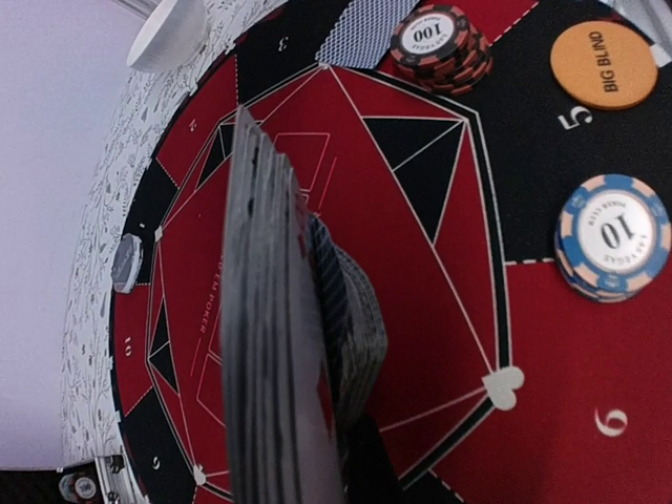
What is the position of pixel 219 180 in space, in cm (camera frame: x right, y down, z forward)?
(-8.3, -4.9, 24.9)

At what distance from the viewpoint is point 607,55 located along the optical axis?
0.346 feet

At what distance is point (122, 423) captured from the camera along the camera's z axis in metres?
0.279

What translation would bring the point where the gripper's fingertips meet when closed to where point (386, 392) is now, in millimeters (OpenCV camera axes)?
(22, 9, 46)

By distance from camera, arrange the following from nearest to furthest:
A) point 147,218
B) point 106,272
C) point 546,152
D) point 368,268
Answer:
1. point 546,152
2. point 368,268
3. point 147,218
4. point 106,272

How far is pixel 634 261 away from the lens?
85 mm

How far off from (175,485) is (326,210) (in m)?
0.232

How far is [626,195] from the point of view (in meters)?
0.090

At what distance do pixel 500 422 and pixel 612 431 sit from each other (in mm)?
43

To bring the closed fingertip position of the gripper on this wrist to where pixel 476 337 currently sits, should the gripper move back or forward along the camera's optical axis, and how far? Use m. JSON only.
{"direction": "forward", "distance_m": 0.031}

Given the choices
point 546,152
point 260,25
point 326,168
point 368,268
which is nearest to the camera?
point 546,152

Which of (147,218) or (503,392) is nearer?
(503,392)

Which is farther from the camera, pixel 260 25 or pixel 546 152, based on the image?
pixel 260 25

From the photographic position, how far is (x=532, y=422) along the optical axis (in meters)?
0.103

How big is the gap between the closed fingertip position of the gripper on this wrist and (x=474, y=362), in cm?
6.0

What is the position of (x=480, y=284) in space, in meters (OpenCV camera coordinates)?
(0.056, 0.014, 0.128)

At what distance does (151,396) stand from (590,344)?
0.295 meters

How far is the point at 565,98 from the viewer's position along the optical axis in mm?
119

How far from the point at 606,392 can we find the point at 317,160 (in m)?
0.175

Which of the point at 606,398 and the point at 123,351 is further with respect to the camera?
the point at 123,351

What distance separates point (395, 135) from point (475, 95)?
0.044m

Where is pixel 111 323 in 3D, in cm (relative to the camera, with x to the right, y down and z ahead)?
(-23.8, 8.2, 32.8)

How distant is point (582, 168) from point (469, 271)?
61 mm

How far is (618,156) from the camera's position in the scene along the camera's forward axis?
10.3cm

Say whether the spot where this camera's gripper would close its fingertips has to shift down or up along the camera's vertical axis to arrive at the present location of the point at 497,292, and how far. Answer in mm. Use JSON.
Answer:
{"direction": "up", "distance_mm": 35}

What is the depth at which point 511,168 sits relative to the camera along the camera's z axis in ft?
0.424

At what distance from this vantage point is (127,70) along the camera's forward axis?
22.44 inches
